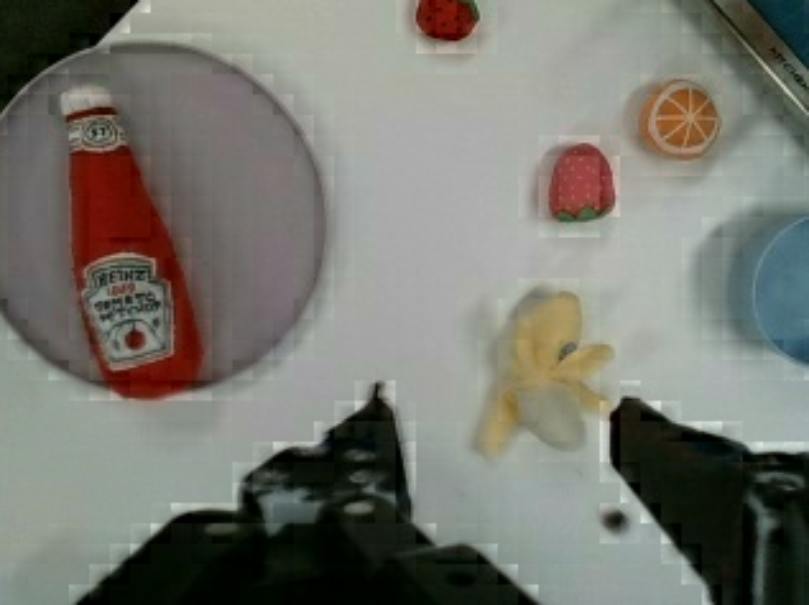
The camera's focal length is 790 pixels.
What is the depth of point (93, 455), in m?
0.578
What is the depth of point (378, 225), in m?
0.583
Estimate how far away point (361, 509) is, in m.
0.110
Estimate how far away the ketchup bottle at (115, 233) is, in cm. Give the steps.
Real span ≈ 23.4 cm
Edges: (74, 88), (161, 395)
Span in pixels = √((161 - 74)² + (395 - 88)²) = 319 px
Depth = focal length · real span / span in pixels = 790 · 23.4 / 319 = 57.9 cm
